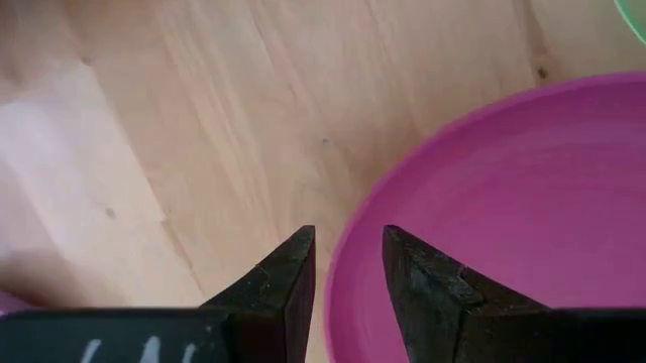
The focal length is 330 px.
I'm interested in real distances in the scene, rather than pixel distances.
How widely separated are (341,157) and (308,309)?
0.262ft

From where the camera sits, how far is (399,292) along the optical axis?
9.6cm

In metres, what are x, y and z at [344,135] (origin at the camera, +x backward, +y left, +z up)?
(-0.146, -0.008, 0.022)

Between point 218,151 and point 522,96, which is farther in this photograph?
point 218,151

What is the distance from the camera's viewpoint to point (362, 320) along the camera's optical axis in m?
0.157

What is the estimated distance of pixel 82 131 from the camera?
183 millimetres

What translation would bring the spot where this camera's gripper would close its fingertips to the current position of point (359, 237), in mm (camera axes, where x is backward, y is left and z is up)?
(-38, -5, -4)

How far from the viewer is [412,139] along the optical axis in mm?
139

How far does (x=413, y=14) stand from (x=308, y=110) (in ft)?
0.187

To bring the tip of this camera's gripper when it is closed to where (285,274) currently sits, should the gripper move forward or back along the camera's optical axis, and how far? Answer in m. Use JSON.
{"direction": "back", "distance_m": 0.040}

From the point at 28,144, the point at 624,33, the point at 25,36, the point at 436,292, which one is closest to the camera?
the point at 436,292

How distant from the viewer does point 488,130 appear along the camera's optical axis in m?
0.121

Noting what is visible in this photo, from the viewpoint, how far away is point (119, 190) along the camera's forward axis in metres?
0.188

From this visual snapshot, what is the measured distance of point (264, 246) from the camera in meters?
0.173

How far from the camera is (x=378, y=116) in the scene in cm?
14.0

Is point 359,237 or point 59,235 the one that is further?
point 59,235

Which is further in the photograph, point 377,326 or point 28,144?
point 28,144

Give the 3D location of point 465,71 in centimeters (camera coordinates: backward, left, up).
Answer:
(-12.7, -5.5, 4.5)

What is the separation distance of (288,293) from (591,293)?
0.435ft

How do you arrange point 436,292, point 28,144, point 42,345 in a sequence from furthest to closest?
point 28,144 > point 436,292 > point 42,345

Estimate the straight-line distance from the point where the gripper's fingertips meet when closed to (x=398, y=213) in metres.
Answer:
0.038

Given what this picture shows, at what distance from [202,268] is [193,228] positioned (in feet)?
0.083

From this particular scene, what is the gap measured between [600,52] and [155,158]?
0.660 ft

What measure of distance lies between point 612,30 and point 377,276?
0.420 feet

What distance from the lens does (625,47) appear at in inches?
4.43

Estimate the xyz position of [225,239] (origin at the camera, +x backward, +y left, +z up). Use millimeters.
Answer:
(-179, 55, -30)

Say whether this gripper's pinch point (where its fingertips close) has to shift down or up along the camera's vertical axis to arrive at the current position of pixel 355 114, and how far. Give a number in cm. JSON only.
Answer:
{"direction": "up", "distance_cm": 5.0}
